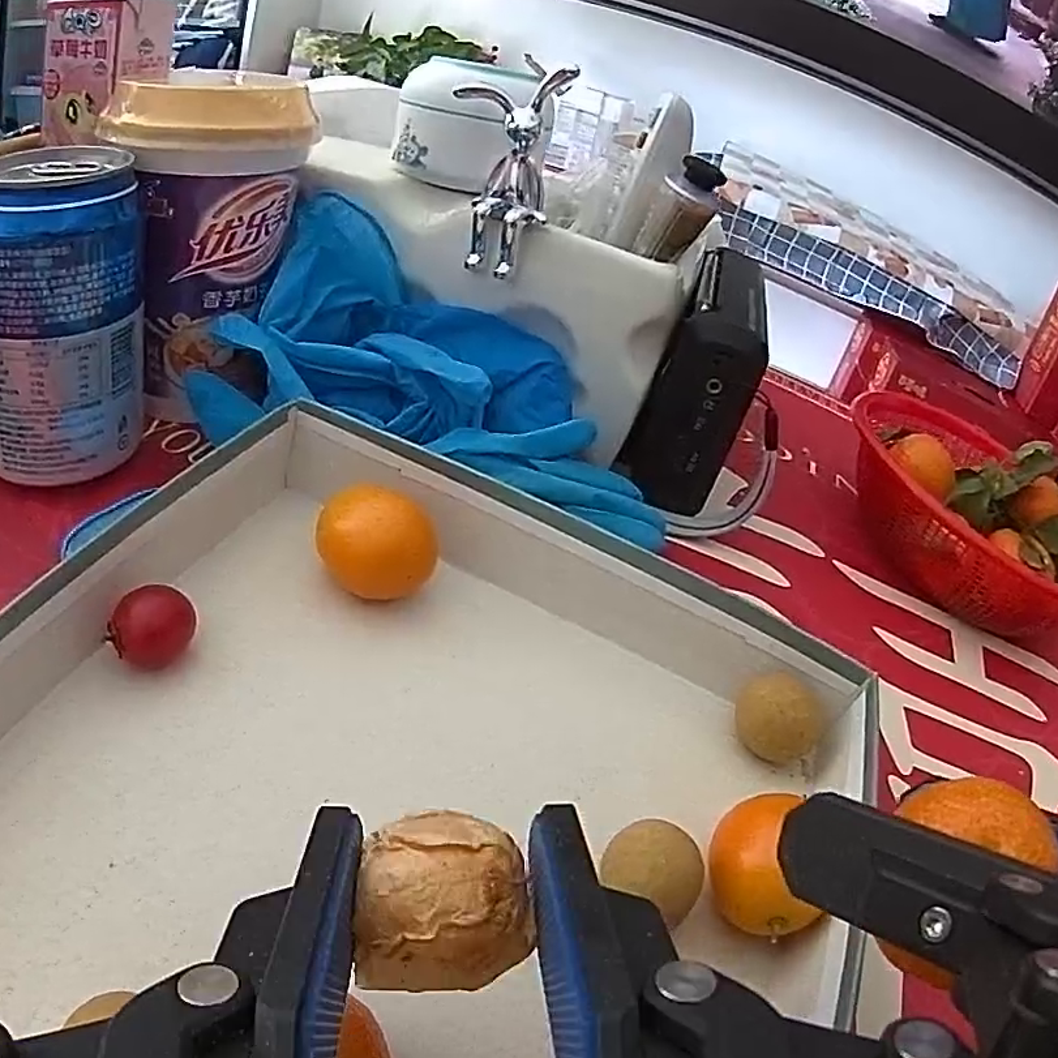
Which horizontal direction should the white tray seen at (52, 826) be moved so that it is in the centre of the image, not off to one side?
Right.

In the picture, would the white tray seen at (52, 826) be moved right or left to get to the orange seen at (378, 544)?
Right.

In the wrist camera image, which vertical direction is the orange seen at (378, 544) from the white tray seen at (52, 826)? Reply with down or up.
Up.

In terms of width, is the orange seen at (378, 544) larger than 9 cm?
No.

